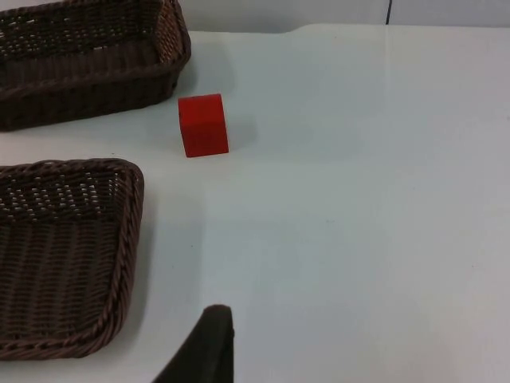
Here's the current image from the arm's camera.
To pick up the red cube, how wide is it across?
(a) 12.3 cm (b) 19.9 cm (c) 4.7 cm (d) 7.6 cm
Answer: (c) 4.7 cm
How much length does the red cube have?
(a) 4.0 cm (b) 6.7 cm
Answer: (b) 6.7 cm
